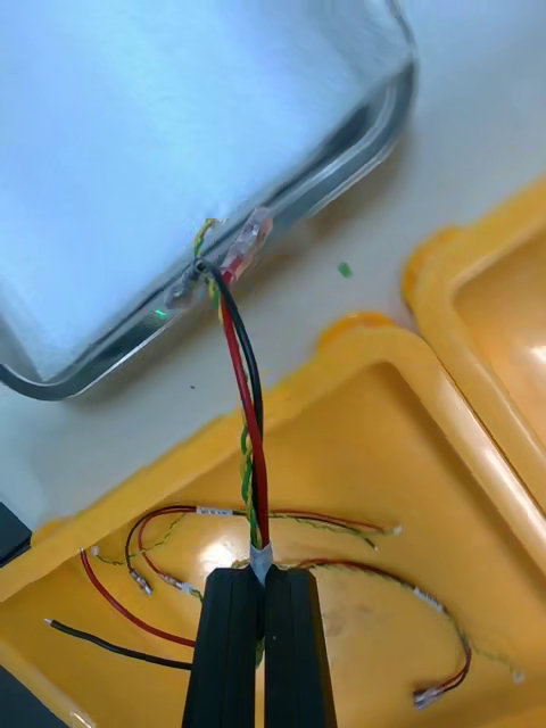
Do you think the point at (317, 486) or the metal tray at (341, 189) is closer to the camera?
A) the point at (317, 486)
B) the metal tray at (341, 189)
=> B
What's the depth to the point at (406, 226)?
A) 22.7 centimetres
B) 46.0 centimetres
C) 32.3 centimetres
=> A
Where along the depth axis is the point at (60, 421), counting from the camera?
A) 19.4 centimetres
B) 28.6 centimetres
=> B
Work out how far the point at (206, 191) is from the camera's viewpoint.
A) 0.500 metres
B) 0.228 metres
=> B
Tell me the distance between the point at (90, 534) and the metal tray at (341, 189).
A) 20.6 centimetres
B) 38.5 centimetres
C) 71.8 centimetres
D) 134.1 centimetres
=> A
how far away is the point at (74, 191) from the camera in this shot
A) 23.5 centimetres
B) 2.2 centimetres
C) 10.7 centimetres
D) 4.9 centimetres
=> A
